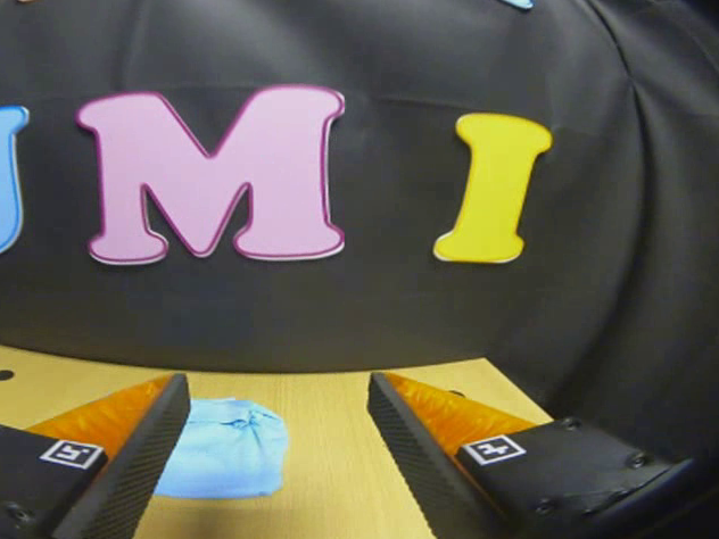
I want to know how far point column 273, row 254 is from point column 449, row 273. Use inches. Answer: 11.9in
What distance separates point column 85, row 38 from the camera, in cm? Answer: 31.8cm
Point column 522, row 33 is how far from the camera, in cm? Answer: 48.5cm
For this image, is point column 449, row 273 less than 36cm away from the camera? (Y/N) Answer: N
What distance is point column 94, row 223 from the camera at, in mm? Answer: 439mm
